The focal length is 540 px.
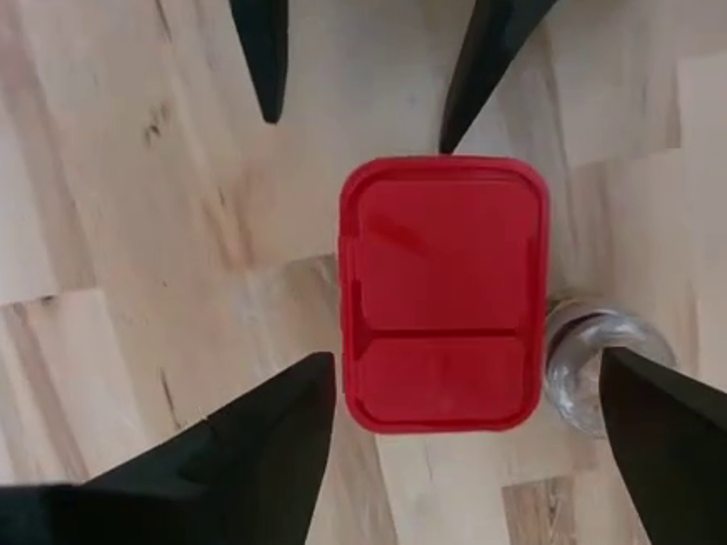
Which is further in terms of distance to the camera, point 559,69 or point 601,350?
point 559,69

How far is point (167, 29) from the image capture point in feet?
0.643

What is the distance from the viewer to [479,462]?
8.53 inches

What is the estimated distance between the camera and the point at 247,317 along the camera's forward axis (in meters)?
0.212

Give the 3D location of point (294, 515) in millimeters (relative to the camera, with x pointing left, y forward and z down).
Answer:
(10, 83, 37)

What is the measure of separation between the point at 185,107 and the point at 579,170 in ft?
0.473

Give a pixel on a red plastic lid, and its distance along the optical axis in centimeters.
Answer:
(442, 292), 12.3 centimeters

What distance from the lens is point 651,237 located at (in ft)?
0.648

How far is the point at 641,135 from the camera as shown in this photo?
0.192m

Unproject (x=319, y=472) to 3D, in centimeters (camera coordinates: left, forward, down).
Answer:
(0.7, 9.4, 3.5)

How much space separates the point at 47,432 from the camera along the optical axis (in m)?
0.223

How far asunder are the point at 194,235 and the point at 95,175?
40 millimetres

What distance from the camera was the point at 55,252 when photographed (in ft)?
0.693

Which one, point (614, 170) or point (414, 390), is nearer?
point (414, 390)

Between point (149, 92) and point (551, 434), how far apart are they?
19.9 cm

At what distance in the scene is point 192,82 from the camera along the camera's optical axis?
7.81 inches

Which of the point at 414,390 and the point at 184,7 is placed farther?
the point at 184,7

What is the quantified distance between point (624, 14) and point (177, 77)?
0.160 metres
